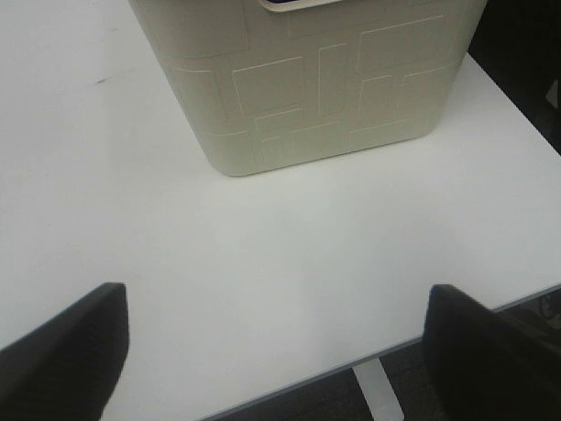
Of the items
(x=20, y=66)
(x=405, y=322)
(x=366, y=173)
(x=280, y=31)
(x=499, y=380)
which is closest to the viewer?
(x=499, y=380)

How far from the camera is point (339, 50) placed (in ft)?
0.945

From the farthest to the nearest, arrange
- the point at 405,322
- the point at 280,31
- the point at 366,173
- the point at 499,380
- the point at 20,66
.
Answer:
the point at 20,66
the point at 366,173
the point at 405,322
the point at 280,31
the point at 499,380

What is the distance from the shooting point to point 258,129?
0.338m

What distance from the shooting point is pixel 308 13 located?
0.259 metres

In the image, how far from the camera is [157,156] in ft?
1.370

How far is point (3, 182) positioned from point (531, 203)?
1.477 feet

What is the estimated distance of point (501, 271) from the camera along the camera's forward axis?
32.9 centimetres

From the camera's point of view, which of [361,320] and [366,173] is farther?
[366,173]

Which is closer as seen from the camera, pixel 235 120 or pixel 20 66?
pixel 235 120

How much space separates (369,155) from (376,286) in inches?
4.76

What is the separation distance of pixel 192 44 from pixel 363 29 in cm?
10.3

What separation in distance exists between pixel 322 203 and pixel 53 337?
297 mm

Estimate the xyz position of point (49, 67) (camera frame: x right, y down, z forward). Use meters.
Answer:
(-0.254, -0.157, 0.502)

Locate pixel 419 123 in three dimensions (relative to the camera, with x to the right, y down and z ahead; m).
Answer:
(0.114, -0.072, 0.377)

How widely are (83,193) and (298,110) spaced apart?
20.8 cm

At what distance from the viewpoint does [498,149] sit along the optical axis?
388 mm

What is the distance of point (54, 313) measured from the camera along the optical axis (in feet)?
1.134

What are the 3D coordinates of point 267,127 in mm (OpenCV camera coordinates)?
(-10, -62, 337)

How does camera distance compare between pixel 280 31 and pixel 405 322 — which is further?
pixel 405 322

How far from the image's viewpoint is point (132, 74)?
482 mm

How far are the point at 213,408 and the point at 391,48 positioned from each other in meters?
0.258

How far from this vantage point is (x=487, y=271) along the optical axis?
0.330m
